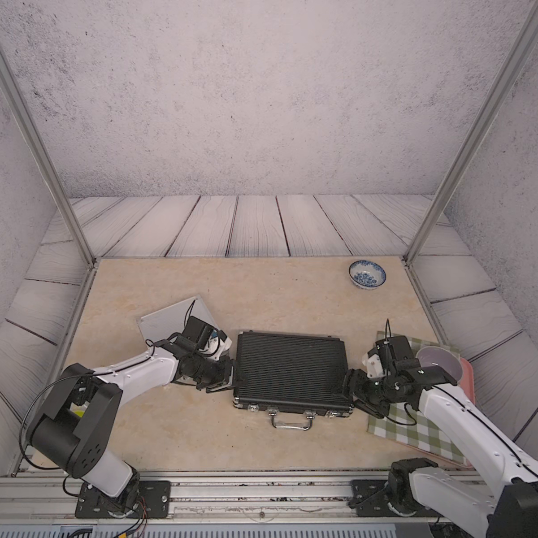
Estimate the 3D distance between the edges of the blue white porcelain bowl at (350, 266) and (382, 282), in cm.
11.9
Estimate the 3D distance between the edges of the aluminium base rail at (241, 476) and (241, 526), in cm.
9.2
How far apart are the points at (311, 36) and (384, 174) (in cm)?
44.4
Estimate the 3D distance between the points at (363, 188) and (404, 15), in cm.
43.7
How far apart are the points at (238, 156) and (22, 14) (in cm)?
57.4
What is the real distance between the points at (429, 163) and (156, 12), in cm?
81.7
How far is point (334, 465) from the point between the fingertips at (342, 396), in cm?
15.5
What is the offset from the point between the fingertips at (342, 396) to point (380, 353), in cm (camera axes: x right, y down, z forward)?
3.8, -13.3, -12.8
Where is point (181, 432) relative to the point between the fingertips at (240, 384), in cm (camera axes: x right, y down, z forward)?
-15.0, 11.9, -0.6
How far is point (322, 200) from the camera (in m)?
1.091
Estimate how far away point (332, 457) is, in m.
0.807
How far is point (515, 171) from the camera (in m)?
0.808
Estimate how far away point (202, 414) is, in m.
0.877
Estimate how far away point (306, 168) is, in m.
1.008
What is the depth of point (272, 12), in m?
0.727
